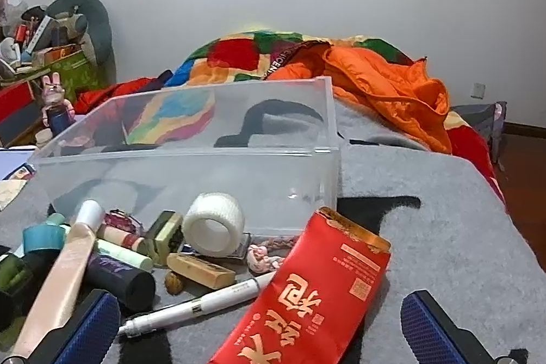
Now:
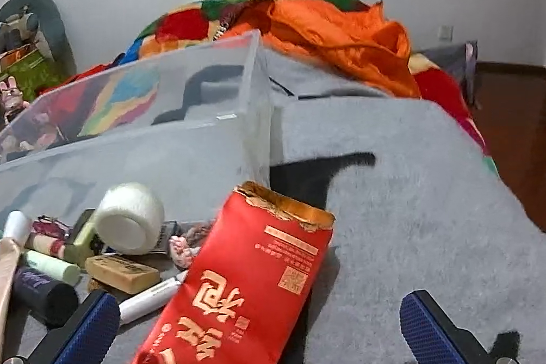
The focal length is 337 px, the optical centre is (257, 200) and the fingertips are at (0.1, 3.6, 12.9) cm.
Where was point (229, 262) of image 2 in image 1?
[311, 269]
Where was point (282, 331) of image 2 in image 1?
[349, 329]
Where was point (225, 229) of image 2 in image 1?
[308, 242]
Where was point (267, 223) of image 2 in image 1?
[343, 241]
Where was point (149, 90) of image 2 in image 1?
[198, 111]
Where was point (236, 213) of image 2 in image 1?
[318, 230]
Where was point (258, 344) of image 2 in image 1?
[329, 337]
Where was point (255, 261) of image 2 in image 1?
[332, 271]
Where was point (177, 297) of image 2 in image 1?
[265, 293]
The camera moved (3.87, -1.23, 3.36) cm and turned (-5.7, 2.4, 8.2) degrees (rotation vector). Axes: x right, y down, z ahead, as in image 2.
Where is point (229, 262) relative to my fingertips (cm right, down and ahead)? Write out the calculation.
Match in image 1: (311, 269)
Lens distortion: small
With the camera's turn undone = (311, 269) rotated by (5.7, -2.4, -8.2) degrees = (303, 227)
Parallax in x = 303 - 229 = 74 px
Pixels from centre = 303 - 257 = 46 px
Depth = (focal length * move right - pixels from centre * move ahead) / parallax = (337 * 3.87 - 46 * 3.36) / 74 = (1304.19 - 154.56) / 74 = 1149.63 / 74 = 15.5 cm
Right of the camera = (x - centre x) * depth / focal length = (229 - 257) * 15.5 / 337 = -1.3 cm
Down from the camera = (y - centre y) * depth / focal length = (262 - 200) * 15.5 / 337 = 2.9 cm
Offset = (right, down, depth) - fingertips = (-1.3, 2.9, 15.5) - (0.1, 3.6, 12.9) = (-1.4, -0.7, 2.6) cm
If I closed now, would that point be between the fingertips? no
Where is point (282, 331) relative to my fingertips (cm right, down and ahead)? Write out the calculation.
Match in image 1: (349, 329)
Lens distortion: too large to triangulate
Depth ≈ 13.8 cm
Right of the camera ≈ 1.1 cm
Down from the camera ≈ 5.7 cm
Offset = (right, down, depth) - fingertips = (1.1, 5.7, 13.8) - (0.1, 3.6, 12.9) = (1.0, 2.1, 0.9) cm
If I closed now, would that point be between the fingertips? no
